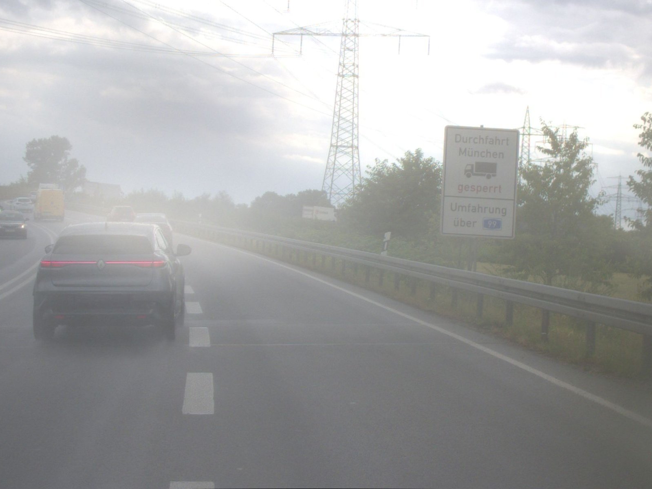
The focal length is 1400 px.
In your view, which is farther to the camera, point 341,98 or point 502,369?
point 341,98

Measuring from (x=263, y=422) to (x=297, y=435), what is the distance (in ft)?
2.20

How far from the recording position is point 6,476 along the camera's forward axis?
27.5 feet

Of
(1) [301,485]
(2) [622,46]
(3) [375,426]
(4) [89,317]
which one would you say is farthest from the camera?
(2) [622,46]

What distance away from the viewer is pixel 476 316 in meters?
22.9

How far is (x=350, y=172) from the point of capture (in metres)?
29.6

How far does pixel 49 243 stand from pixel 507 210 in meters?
15.2

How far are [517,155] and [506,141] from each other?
367 millimetres

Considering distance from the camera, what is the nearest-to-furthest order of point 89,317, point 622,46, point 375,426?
1. point 375,426
2. point 89,317
3. point 622,46

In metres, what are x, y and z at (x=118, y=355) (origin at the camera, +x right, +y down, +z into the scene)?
(-2.40, 1.28, 16.08)

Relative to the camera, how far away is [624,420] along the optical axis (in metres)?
11.0

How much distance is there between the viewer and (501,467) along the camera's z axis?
8.86 metres

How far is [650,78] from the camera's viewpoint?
28.5 m

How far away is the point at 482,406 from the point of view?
38.7 ft

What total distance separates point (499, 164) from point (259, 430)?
19800mm

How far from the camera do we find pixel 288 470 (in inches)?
342

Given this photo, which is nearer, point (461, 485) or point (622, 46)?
point (461, 485)

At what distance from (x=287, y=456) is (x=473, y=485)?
1.44m

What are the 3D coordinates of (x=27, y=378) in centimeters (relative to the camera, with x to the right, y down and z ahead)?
(-295, 131, 1372)

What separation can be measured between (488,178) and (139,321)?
1467cm

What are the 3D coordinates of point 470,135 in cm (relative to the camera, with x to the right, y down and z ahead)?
(304, -227, 2940)

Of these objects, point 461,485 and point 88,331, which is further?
point 88,331

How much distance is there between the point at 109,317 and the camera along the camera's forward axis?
16012 mm
